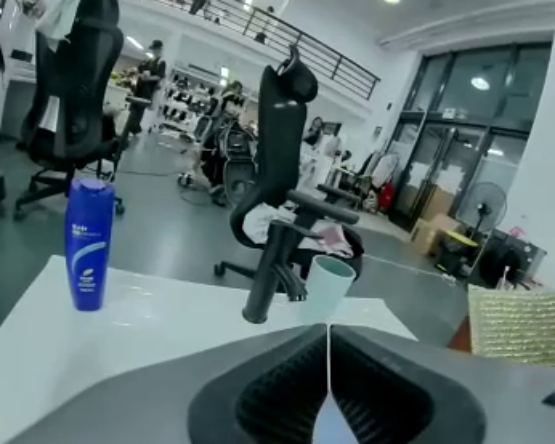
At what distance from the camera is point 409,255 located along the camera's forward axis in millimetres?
3030

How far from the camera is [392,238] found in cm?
359.0

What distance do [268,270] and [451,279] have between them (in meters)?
3.192

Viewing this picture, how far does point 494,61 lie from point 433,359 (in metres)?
5.796

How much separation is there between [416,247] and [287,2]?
5680 mm

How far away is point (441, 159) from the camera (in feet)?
12.649

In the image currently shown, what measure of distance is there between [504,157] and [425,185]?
5.029 feet

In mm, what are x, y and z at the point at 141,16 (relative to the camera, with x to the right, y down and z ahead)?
(-2882, -3960, 3731)

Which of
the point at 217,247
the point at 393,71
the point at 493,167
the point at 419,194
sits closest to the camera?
the point at 217,247

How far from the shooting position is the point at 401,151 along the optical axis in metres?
4.769

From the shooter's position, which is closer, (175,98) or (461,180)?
(461,180)

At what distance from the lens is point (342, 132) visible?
580.5 centimetres

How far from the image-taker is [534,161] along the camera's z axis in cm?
210.5

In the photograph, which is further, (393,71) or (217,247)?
(393,71)

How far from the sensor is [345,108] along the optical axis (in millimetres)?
5433

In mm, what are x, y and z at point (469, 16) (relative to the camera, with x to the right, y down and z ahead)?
(3414, -3913, 2752)

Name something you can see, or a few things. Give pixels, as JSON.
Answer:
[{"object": "blue bottle", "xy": [90, 242]}]

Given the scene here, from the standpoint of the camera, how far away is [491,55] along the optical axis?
2.959m
